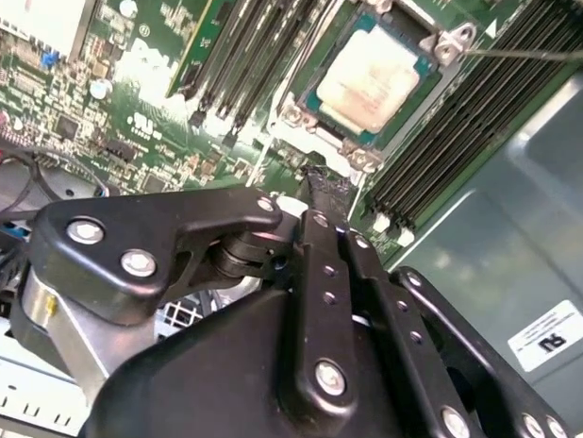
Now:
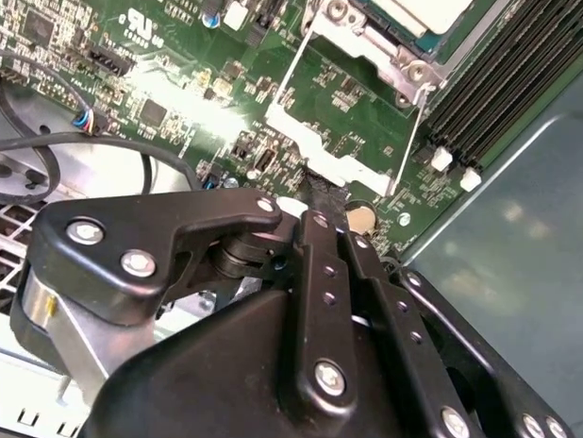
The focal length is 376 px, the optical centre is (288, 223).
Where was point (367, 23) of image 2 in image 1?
[318, 124]
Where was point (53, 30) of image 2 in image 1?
[77, 128]
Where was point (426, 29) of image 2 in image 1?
[364, 129]
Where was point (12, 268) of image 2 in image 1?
hidden
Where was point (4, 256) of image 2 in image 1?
hidden
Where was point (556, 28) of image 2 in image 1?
[467, 125]
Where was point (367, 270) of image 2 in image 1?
on the gripper
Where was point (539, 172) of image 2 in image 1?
[456, 236]
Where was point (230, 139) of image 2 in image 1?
hidden
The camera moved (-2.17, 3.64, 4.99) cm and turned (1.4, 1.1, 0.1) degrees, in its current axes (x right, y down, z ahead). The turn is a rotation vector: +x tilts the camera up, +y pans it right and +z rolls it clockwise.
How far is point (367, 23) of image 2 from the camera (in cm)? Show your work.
In image 1: (318, 124)
Lens distortion: small
With the camera's turn undone = (318, 124) rotated by (-1.4, -1.1, -0.1) degrees = (310, 134)
Shift in y = 134 - 23 = 111 px
Pixels from centre = 134 - 223 = -89 px
Depth = (focal length * move down - pixels from centre * move ahead) / shift = (376 * 3.64 - (-89) * 4.99) / 111 = (1368.64 - (-444.11)) / 111 = 1812.75 / 111 = 16.3 cm
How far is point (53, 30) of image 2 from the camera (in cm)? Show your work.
In image 1: (77, 128)
Lens distortion: small
With the camera's turn undone = (77, 128) rotated by (-1.4, -1.1, -0.1) degrees = (69, 137)
Shift in y = 137 - 30 = 107 px
Pixels from centre = 137 - 223 = -86 px
Depth = (focal length * move down - pixels from centre * move ahead) / shift = (376 * 3.64 - (-86) * 4.99) / 107 = (1368.64 - (-429.14)) / 107 = 1797.78 / 107 = 16.8 cm
